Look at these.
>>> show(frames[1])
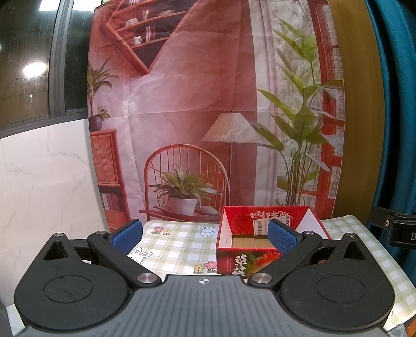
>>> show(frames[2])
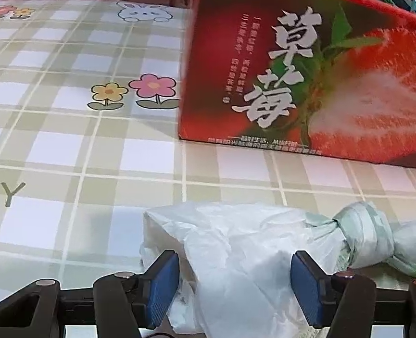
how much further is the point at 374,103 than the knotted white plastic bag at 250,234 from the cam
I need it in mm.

83

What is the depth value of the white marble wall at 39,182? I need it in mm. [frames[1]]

821

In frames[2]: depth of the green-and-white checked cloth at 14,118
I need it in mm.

248

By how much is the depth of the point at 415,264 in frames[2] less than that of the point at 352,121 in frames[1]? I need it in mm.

441

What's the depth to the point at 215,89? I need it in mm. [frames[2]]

229

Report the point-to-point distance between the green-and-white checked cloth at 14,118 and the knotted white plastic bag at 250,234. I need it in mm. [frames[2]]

204

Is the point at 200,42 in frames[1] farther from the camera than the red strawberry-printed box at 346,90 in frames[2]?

yes

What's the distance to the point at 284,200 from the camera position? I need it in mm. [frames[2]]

232

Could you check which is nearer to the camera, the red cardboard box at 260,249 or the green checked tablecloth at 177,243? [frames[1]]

red cardboard box

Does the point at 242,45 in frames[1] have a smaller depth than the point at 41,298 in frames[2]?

no

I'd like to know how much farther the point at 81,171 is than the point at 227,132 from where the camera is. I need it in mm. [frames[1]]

295

